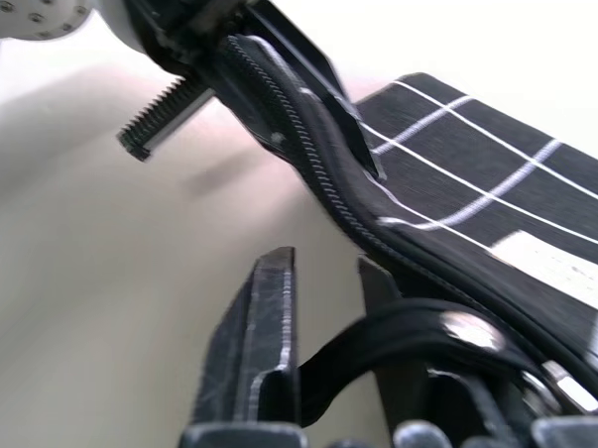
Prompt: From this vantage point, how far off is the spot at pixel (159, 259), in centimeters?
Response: 16.2 cm

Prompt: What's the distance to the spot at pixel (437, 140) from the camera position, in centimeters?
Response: 14.0 cm

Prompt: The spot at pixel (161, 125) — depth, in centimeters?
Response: 14.8 cm

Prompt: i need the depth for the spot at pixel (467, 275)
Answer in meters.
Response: 0.074 m

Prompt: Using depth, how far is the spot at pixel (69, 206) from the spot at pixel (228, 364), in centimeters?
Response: 16.3 cm

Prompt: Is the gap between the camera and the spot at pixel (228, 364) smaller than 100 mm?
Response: yes

